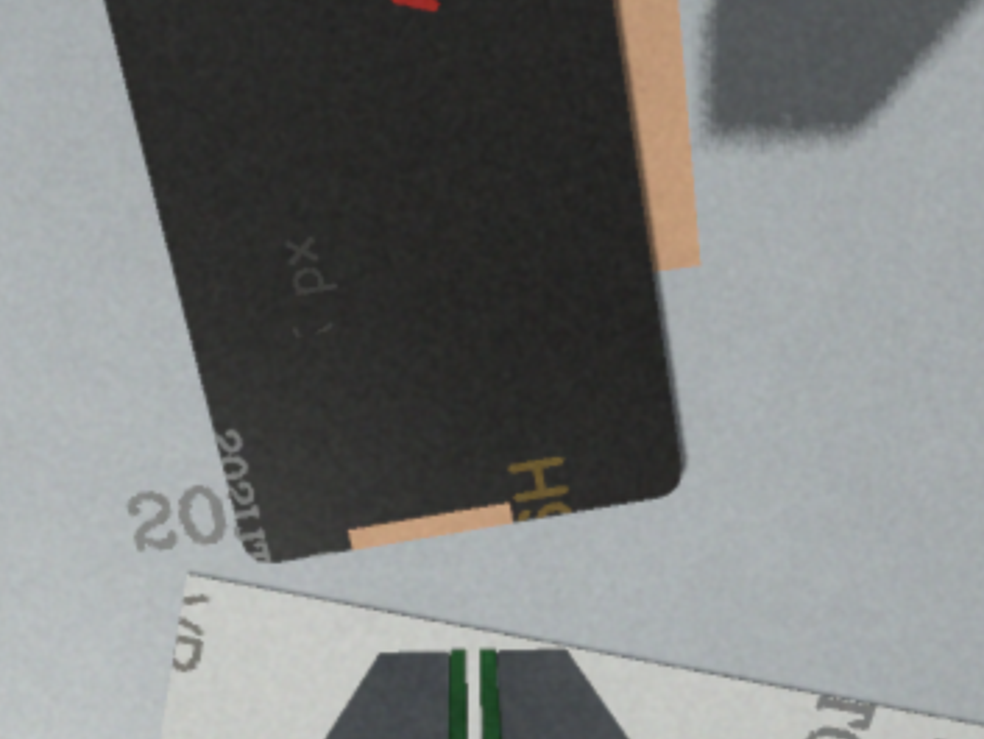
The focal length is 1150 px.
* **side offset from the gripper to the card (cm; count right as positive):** -0.9
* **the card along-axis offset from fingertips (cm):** 3.8
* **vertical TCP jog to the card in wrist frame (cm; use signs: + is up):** +4.8
